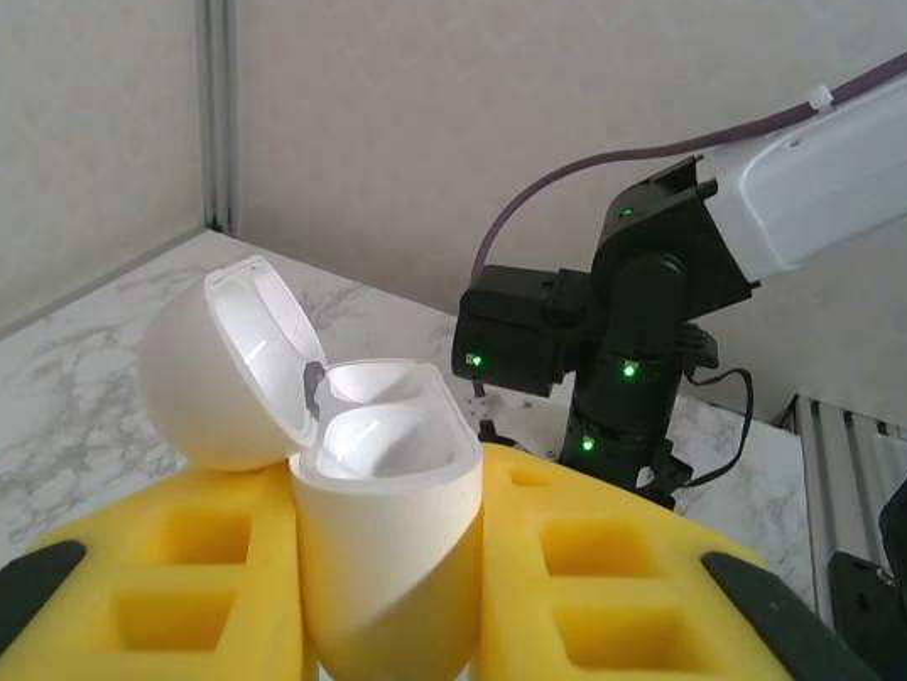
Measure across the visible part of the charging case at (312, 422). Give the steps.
Physical span ~ 4.8 cm
Opposite edges: (209, 276), (473, 648)
Span in pixels = sqrt((473 - 209)**2 + (648 - 276)**2) = 456 px
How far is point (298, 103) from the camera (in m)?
0.809
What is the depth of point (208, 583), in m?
0.055
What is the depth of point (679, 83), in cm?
61.1
